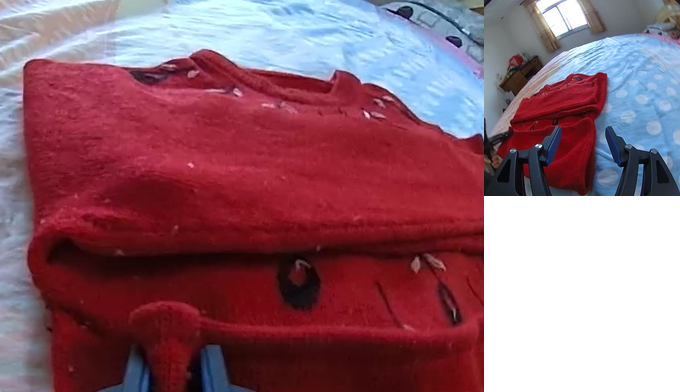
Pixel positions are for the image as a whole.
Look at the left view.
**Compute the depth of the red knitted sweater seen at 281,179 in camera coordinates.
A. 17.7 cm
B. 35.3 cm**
A.

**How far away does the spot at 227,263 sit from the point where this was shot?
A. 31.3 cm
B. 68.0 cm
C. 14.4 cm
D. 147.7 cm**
C.

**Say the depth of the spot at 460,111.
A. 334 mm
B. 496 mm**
B.

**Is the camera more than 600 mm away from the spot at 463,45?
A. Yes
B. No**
A.

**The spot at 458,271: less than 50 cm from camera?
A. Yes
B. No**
A.

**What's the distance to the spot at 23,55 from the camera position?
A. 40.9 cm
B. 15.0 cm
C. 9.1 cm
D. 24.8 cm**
D.

